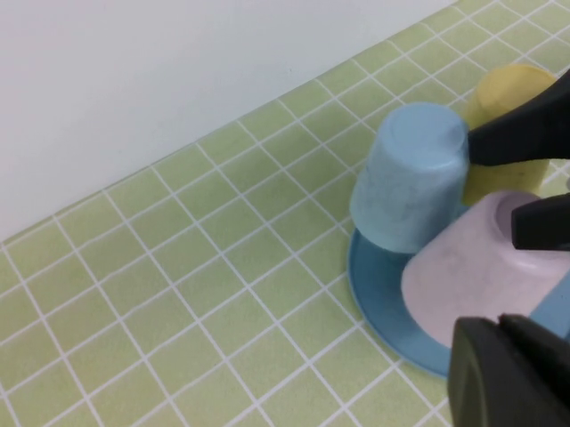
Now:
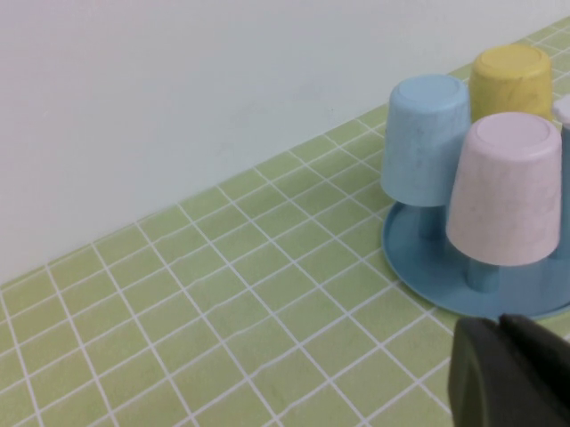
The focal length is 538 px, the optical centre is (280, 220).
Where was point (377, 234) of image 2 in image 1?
[340, 252]
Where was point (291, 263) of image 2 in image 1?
[245, 289]
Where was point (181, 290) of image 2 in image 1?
[117, 320]
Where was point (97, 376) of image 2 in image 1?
out of view
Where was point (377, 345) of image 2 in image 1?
[341, 407]
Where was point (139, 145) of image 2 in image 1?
[55, 139]
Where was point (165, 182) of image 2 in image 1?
[90, 174]
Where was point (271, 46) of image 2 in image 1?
[221, 10]
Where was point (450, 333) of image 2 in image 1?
[417, 392]
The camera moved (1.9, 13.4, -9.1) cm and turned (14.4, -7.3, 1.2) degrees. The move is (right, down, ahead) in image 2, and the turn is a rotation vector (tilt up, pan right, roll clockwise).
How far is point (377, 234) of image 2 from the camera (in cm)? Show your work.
In image 1: (340, 252)
Lens distortion: small
Corrected for the turn = (340, 252) rotated by (-14.4, 7.3, -1.2) degrees = (418, 393)
Shift in y = 393 − 234 = 159 px
Pixels from centre = 393 − 220 = 173 px
Depth = (focal length × move down − pixels from centre × move ahead) / shift = (538 × 13.4 − 173 × (-9.1)) / 159 = (7209.2 − (-1574.3)) / 159 = 8783.5 / 159 = 55.2 cm
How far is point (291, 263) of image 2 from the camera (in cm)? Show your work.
In image 1: (245, 289)
Lens distortion: small
Corrected for the turn = (245, 289) rotated by (-14.4, 7.3, -1.2) degrees = (317, 434)
Shift in y = 434 − 263 = 171 px
Pixels from centre = 434 − 220 = 214 px
Depth = (focal length × move down − pixels from centre × move ahead) / shift = (538 × 13.4 − 214 × (-9.1)) / 171 = (7209.2 − (-1947.4)) / 171 = 9156.6 / 171 = 53.5 cm
